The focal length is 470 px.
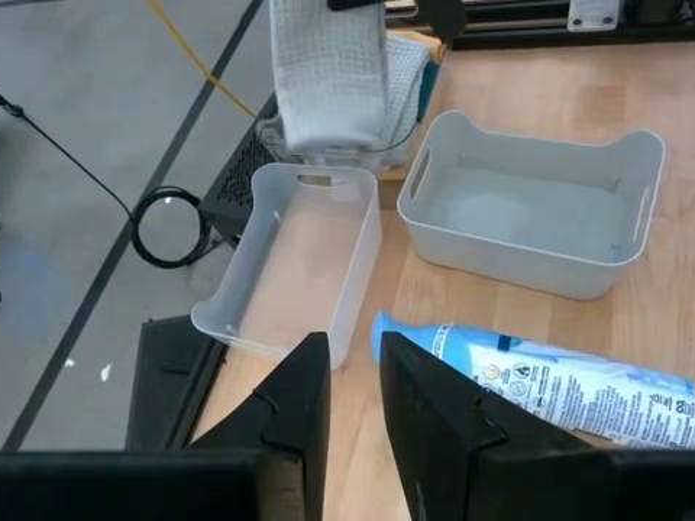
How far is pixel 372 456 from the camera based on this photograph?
41.0 cm

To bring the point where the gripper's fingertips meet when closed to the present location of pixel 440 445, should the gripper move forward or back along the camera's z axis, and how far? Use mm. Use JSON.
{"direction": "back", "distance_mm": 40}

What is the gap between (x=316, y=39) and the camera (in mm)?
404

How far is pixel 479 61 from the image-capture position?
0.617 m

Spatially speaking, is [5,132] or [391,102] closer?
[391,102]

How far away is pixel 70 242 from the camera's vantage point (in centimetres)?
185.5

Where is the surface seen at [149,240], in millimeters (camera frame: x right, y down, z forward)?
(-738, -73, 1690)

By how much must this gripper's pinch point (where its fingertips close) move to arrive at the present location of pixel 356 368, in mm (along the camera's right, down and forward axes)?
(8, 83, 342)

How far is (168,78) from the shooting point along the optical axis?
225.3 centimetres

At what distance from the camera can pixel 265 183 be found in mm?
509

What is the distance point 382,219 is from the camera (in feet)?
1.740

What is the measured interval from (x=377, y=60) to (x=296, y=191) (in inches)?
6.97

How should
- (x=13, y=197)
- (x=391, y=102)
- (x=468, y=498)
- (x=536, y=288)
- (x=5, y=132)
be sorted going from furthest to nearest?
(x=5, y=132)
(x=13, y=197)
(x=391, y=102)
(x=536, y=288)
(x=468, y=498)

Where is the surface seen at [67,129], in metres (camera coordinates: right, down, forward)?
(-1.429, -0.670, 2.265)

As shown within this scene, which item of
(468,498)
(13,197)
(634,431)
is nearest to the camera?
(468,498)

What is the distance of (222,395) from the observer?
466 mm

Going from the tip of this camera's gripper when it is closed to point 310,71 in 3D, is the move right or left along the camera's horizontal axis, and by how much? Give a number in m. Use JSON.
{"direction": "left", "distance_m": 0.034}

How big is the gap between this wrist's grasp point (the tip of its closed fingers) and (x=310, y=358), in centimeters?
2.2

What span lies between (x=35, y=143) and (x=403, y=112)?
8.114 feet

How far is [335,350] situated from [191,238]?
4.459ft

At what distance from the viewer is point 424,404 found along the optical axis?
75 millimetres

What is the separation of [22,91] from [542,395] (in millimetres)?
3196

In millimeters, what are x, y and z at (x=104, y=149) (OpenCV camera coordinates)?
(-1139, -521, 2105)

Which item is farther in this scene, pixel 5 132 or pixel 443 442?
pixel 5 132

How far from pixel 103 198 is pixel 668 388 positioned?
2.075 m

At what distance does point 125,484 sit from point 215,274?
63.75 inches

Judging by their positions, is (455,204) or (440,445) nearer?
(440,445)
